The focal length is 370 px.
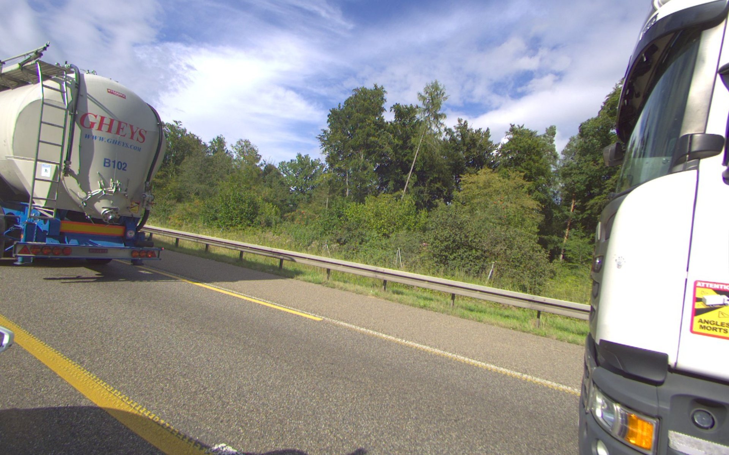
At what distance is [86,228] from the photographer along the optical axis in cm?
697

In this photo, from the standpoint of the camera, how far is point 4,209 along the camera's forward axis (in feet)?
24.0

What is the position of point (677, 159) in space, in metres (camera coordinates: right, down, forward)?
(1.54, -0.37, 1.86)

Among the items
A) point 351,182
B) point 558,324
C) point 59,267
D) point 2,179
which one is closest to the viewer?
point 2,179

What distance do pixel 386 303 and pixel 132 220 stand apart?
5.77 meters

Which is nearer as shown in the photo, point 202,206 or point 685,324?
point 685,324

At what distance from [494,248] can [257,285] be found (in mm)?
10736

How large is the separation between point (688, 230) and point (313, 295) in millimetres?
7638

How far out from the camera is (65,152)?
6.38 meters

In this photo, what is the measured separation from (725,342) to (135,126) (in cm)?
851

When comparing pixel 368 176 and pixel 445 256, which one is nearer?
pixel 445 256

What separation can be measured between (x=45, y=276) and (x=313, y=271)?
25.8 ft

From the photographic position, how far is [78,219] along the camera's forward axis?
7418 mm

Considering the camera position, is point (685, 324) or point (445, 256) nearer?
point (685, 324)

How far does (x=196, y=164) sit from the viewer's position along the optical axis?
77.6 meters

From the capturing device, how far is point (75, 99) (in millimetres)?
6393

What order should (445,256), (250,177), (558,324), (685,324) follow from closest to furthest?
(685,324), (558,324), (445,256), (250,177)

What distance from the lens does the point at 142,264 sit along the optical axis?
314 inches

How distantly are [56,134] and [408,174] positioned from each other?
55547 millimetres

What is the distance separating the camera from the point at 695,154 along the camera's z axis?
1.81 m

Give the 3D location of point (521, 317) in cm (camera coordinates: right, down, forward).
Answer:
(388, 193, 938)

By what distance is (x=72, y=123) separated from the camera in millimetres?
6382

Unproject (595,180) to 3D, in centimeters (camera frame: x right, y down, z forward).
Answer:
(3247, -780, 5292)
